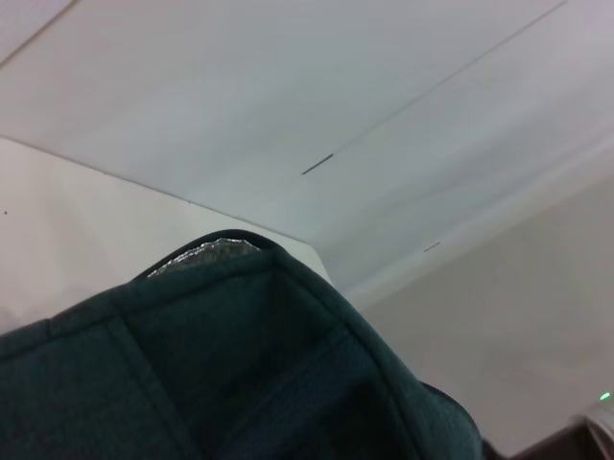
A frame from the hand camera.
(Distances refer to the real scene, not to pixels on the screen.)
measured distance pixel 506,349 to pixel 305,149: 43 in
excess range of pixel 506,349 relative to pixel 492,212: 10 in
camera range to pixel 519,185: 45 in
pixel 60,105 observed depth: 16 in
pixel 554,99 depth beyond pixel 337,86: 10 in
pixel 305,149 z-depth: 25 in
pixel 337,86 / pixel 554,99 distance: 16 in
